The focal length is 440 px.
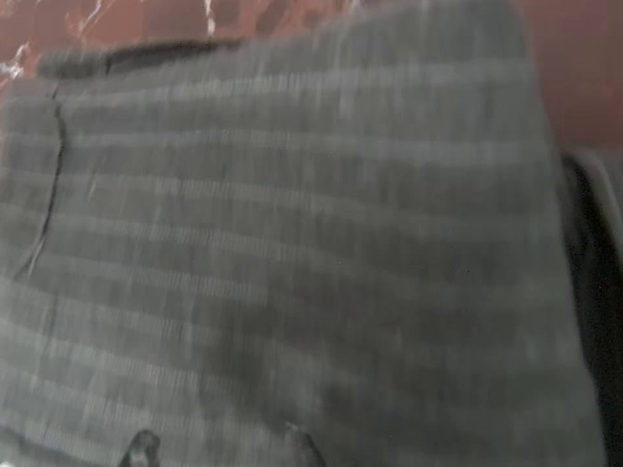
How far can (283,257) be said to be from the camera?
4.05 inches

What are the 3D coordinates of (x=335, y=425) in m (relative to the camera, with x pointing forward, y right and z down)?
(0.102, 0.004, 0.039)

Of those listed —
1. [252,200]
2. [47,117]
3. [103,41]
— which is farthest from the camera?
[103,41]

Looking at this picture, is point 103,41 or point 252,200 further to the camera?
point 103,41

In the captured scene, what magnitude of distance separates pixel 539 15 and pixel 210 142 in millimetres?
106

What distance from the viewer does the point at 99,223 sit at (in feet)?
0.385

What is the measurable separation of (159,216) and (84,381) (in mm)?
51

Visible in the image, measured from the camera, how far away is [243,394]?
110mm

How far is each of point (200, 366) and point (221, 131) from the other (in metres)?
0.056

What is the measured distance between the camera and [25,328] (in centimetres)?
12.5

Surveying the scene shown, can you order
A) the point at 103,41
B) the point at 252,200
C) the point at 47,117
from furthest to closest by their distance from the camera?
the point at 103,41 > the point at 47,117 > the point at 252,200

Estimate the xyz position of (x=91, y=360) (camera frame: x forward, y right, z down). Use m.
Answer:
(0.118, -0.063, 0.034)

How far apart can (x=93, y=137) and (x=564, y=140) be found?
136mm

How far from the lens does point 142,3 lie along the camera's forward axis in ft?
0.658

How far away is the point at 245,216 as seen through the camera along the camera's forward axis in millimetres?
105

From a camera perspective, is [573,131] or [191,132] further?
[573,131]

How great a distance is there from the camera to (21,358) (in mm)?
125

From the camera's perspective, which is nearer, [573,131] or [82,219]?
[82,219]

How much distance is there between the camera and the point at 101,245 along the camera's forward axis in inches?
4.61

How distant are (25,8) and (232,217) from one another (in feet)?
0.791

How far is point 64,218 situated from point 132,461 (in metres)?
0.074

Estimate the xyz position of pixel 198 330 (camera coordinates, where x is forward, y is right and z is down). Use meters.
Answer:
(0.111, -0.030, 0.023)

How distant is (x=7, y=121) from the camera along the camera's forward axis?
0.133 m
